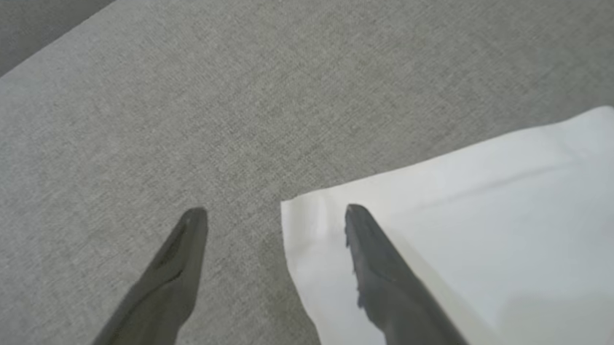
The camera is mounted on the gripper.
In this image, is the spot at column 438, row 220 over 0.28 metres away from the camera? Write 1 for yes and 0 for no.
0
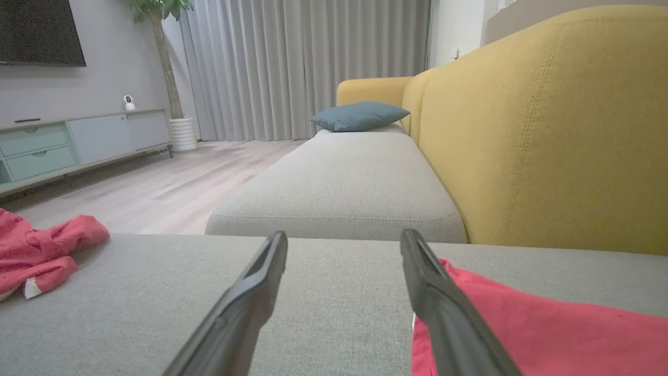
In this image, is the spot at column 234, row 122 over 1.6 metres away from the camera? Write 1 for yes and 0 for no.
1
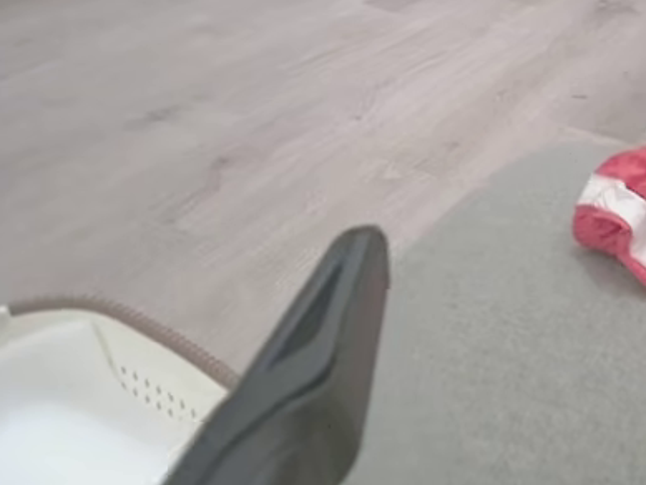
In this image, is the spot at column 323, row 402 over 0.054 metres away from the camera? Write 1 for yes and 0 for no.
1
